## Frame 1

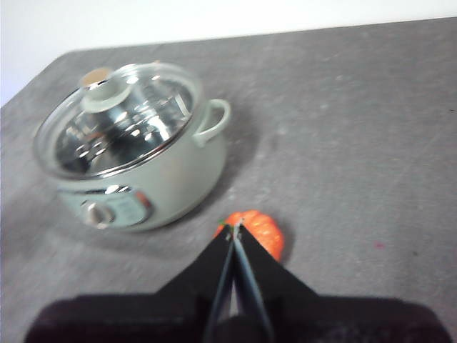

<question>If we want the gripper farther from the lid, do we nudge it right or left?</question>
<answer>right</answer>
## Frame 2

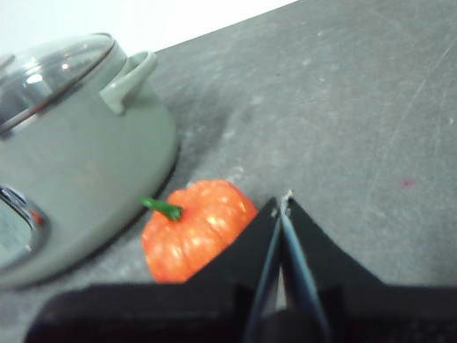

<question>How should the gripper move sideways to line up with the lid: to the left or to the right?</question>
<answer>left</answer>
